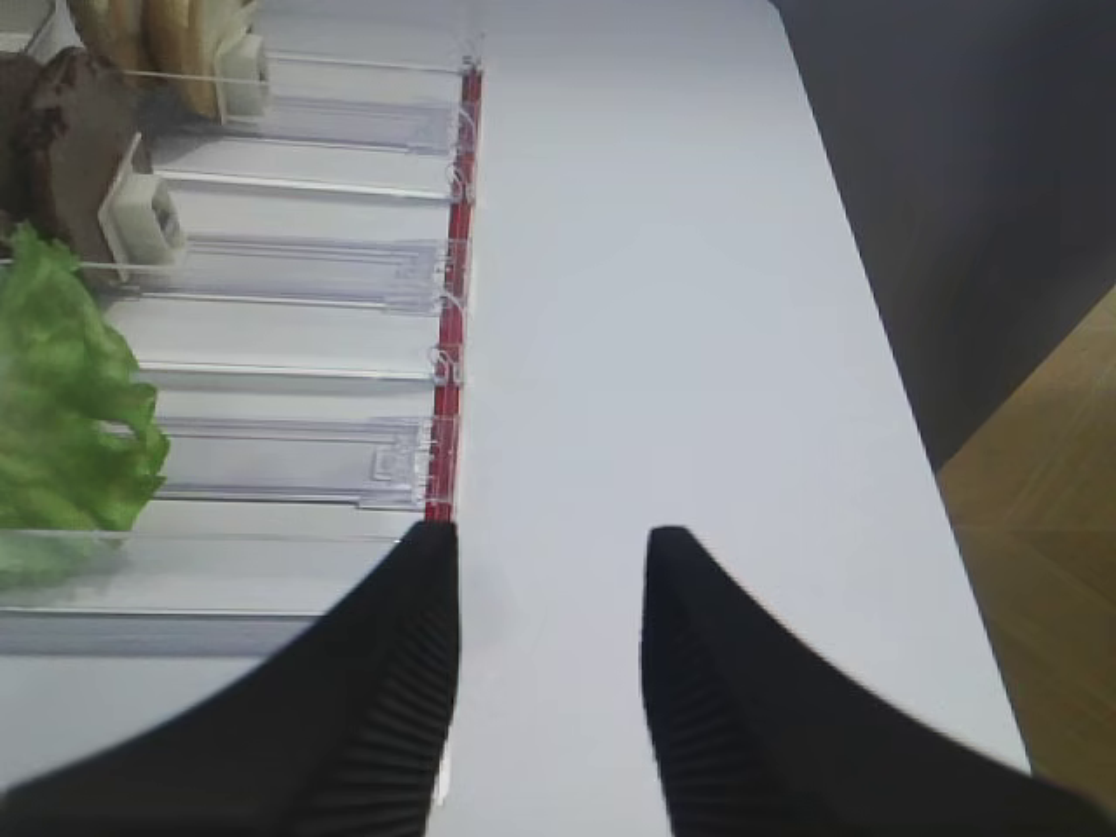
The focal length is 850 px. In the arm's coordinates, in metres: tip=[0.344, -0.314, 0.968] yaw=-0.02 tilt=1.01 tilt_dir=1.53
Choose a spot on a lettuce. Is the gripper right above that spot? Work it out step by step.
Lettuce: pixel (82, 443)
Where the gripper would land: (536, 805)
Offset right in the image ≈ -0.143 m
Offset up in the image ≈ 0.091 m
Image right, in the arm's axes = (cos(yaw), sin(yaw)) = (cos(-0.02), sin(-0.02)) = (1.000, -0.020)
Image up, in the arm's axes = (-sin(yaw), cos(yaw)) = (0.020, 1.000)
Move = offset right × image right + offset up × image up = -0.143 × (1.000, -0.020) + 0.091 × (0.020, 1.000) = (-0.141, 0.094) m
Target = tip + move = (0.344, -0.314) + (-0.141, 0.094) = (0.203, -0.220) m
Length of the move = √((-0.141)² + 0.094²) = 0.169 m
Lined up (within 0.02 m)? 0.169 ≥ 0.02, so no
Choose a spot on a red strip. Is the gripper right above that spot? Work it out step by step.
Red strip: pixel (450, 335)
Where the gripper would land: (536, 805)
Offset right in the image ≈ -0.041 m
Offset up in the image ≈ 0.189 m
Image right, in the arm's axes = (cos(yaw), sin(yaw)) = (cos(-0.02), sin(-0.02)) = (1.000, -0.020)
Image up, in the arm's axes = (-sin(yaw), cos(yaw)) = (0.020, 1.000)
Move = offset right × image right + offset up × image up = -0.041 × (1.000, -0.020) + 0.189 × (0.020, 1.000) = (-0.037, 0.190) m
Target = tip + move = (0.344, -0.314) + (-0.037, 0.190) = (0.307, -0.124) m
Length of the move = √((-0.037)² + 0.190²) = 0.194 m
Lined up (within 0.02 m)? 0.194 ≥ 0.02, so no
